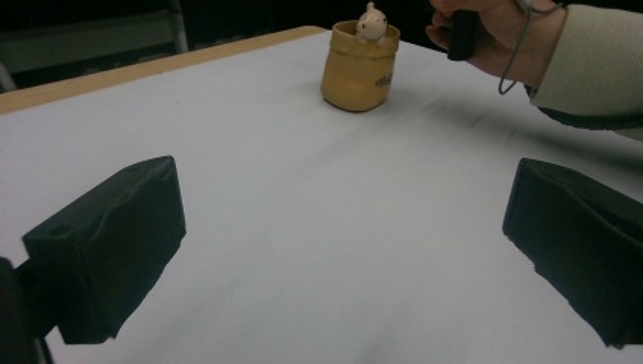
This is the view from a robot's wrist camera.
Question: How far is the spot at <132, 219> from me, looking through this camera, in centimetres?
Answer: 6.8 cm

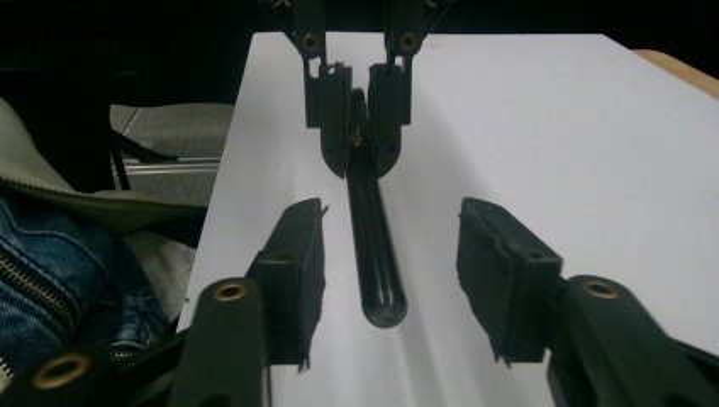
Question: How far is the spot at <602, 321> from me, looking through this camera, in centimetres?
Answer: 5.5 cm

